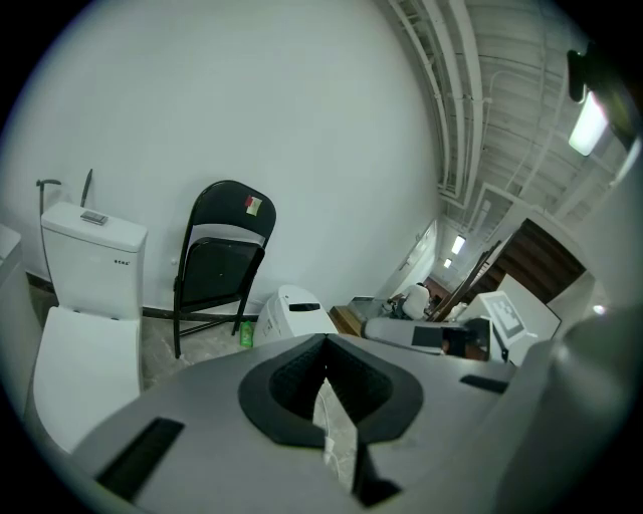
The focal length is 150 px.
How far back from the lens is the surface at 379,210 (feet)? 5 ft
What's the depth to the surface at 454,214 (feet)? 8 ft
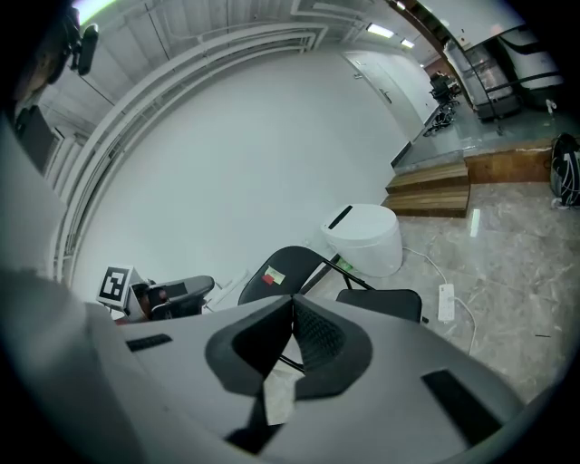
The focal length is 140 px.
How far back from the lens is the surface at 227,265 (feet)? 4 ft
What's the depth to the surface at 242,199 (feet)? 4 ft
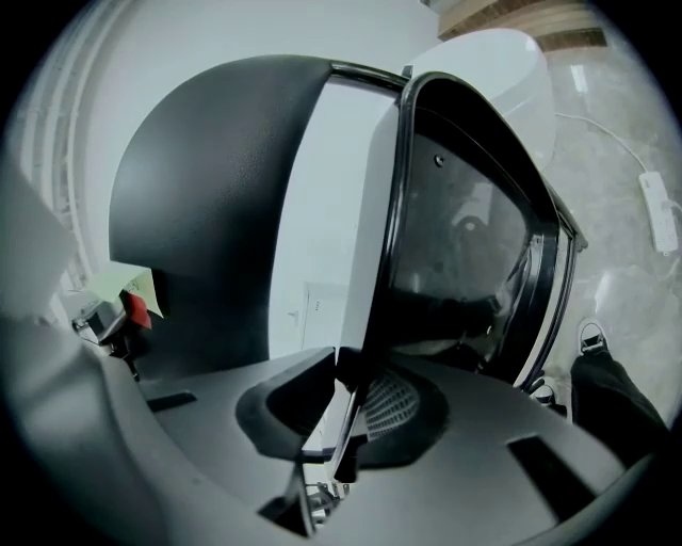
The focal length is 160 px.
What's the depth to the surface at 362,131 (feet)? 2 ft
